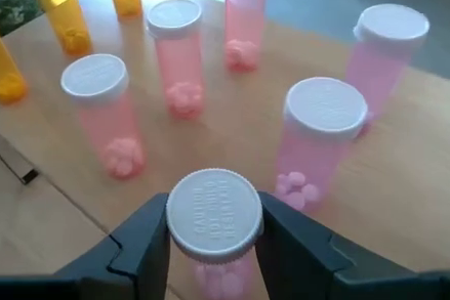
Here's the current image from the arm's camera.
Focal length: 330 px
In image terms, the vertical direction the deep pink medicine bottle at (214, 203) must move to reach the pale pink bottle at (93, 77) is up.
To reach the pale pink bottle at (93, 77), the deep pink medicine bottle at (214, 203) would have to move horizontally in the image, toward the left.
